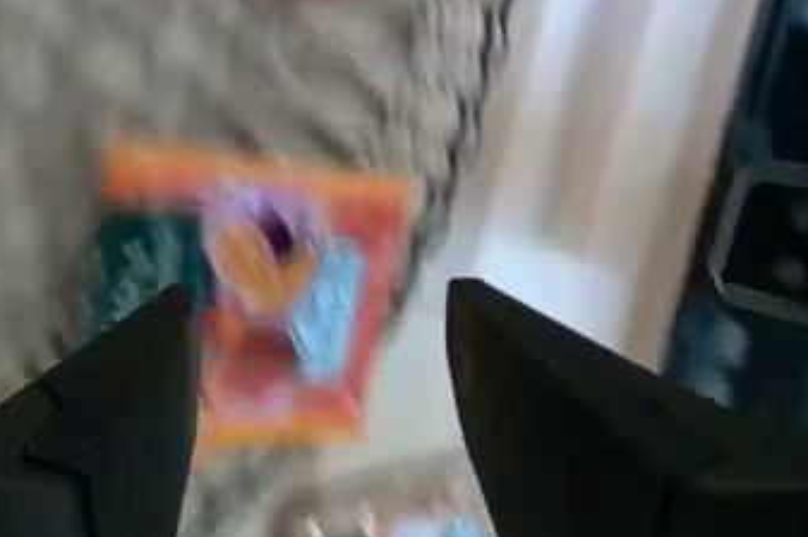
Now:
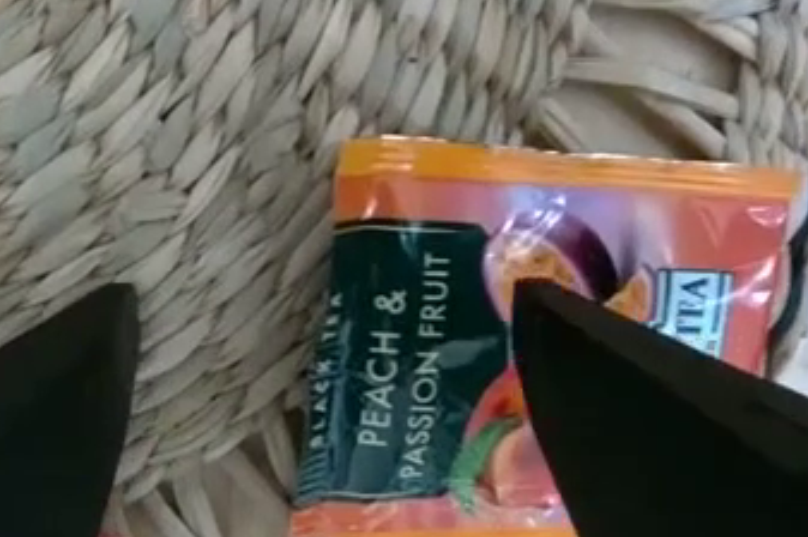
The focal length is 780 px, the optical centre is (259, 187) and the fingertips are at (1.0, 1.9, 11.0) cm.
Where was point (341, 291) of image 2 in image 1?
[107, 246]
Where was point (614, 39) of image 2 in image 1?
[305, 83]
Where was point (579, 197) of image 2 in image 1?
[269, 191]
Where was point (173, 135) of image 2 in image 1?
out of view
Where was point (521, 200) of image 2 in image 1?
[231, 191]
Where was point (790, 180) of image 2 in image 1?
[409, 187]
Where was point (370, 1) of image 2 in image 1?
[139, 42]
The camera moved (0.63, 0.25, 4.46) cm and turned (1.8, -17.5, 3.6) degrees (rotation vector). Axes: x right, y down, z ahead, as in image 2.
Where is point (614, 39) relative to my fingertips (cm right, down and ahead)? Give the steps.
In image 1: (305, 83)
Lens distortion: small
With the camera's turn undone = (305, 83) rotated by (-1.8, 17.5, -3.6) degrees = (549, 91)
Parallax in x = 549 - 614 = -65 px
Pixels from centre = 549 - 259 = 290 px
Depth = (focal length · move right - pixels from centre · move ahead) / parallax = (780 · 0.63 - 290 · 4.46) / (-65) = (491.4 - 1293.4) / (-65) = -802 / (-65) = 12.3 cm
Right of the camera = (x - centre x) · depth / focal length = (614 - 259) · 12.3 / 780 = 5.6 cm
Down from the camera = (y - centre y) · depth / focal length = (39 - 187) · 12.3 / 780 = -2.3 cm
Offset = (right, down, depth) - fingertips = (5.6, -2.3, 12.3) - (1.0, 1.9, 11.0) = (4.6, -4.2, 1.3) cm
Between the fingers? no
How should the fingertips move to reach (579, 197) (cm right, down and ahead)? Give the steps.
In image 1: (269, 191)
Lens distortion: small
With the camera's turn undone = (269, 191) rotated by (-1.8, 17.5, -3.6) degrees = (517, 208)
Parallax in x = 517 - 579 = -62 px
Pixels from centre = 517 - 259 = 258 px
Depth = (focal length · move right - pixels from centre · move ahead) / parallax = (780 · 0.63 - 258 · 4.46) / (-62) = (491.4 - 1150.68) / (-62) = -659.28 / (-62) = 10.6 cm
Right of the camera = (x - centre x) · depth / focal length = (579 - 259) · 10.6 / 780 = 4.3 cm
Down from the camera = (y - centre y) · depth / focal length = (197 - 187) · 10.6 / 780 = 0.1 cm
Offset = (right, down, depth) - fingertips = (4.3, 0.1, 10.6) - (1.0, 1.9, 11.0) = (3.3, -1.8, -0.4) cm
Between the fingers? maybe
